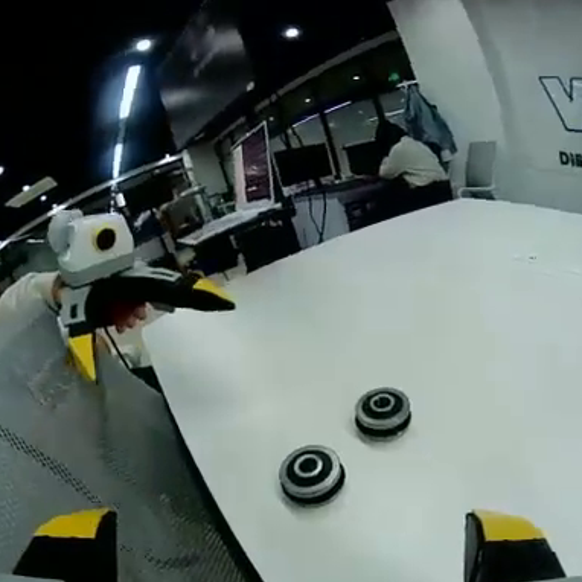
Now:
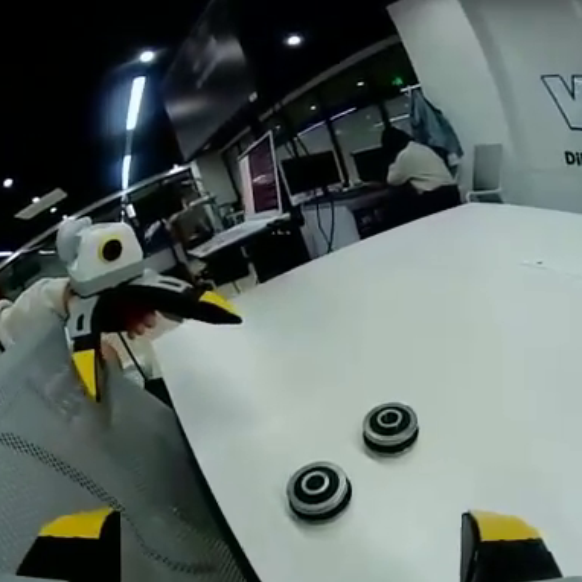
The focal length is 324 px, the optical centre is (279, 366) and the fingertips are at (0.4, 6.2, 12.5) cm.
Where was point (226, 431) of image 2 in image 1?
[216, 416]
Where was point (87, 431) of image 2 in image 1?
[75, 425]
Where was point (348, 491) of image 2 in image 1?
[341, 474]
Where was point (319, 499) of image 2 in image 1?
[312, 482]
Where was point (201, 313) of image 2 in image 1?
[194, 301]
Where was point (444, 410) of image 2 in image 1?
[436, 396]
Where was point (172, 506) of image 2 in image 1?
[161, 494]
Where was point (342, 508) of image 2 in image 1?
[335, 491]
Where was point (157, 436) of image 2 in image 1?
[147, 423]
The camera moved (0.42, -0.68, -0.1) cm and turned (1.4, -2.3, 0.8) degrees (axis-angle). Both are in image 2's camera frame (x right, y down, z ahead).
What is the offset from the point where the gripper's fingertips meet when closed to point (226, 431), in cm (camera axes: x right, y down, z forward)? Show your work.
In image 1: (216, 416)
Lens distortion: small
Without the rotation = (216, 416) rotated by (-1.4, 2.3, -0.8) degrees = (230, 425)
Disparity in y = 425 - 431 = -6 px, too small to triangulate
Estimated depth: about 31.4 cm
Right of the camera: about -5.2 cm
Down from the camera: about 6.5 cm
From the fingertips = (right, down, depth) - fingertips = (-5.2, 6.5, 31.4) - (0.4, 6.2, 12.5) = (-5.6, 0.3, 18.9) cm
Would closing now pinch that exact spot? no
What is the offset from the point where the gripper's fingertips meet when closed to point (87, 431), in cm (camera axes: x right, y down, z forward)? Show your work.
In image 1: (75, 425)
Lens distortion: too large to triangulate
Estimated depth: about 23.0 cm
Right of the camera: about -15.8 cm
Down from the camera: about 5.4 cm
From the fingertips = (right, down, depth) - fingertips = (-15.8, 5.4, 23.0) - (0.4, 6.2, 12.5) = (-16.2, -0.8, 10.5) cm
Would closing now pinch that exact spot? no
